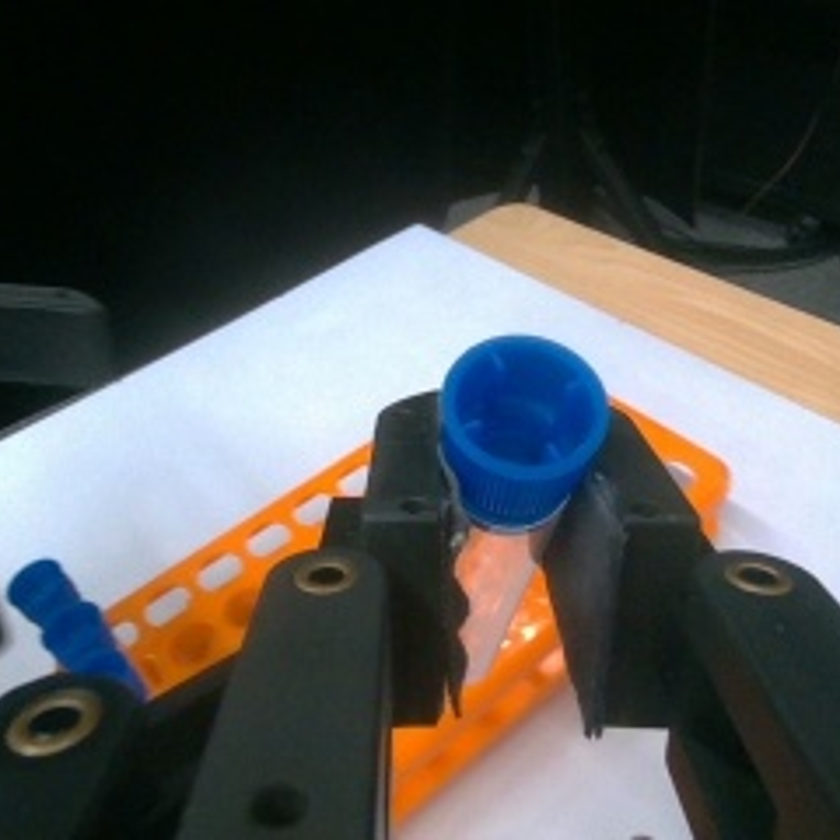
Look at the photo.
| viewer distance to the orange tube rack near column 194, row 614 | 283 mm |
